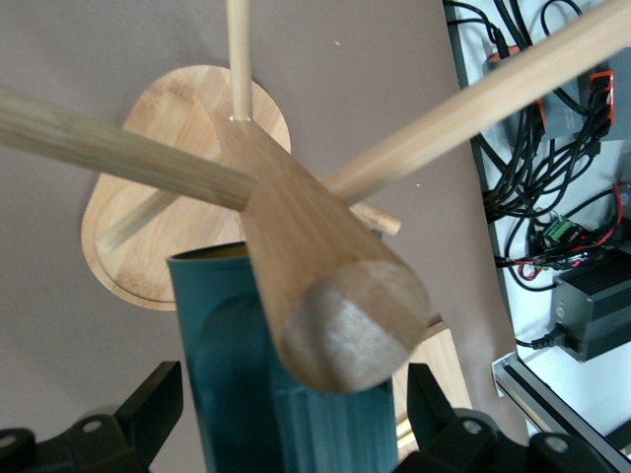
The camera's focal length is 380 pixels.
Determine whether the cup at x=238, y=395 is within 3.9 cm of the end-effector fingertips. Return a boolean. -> false
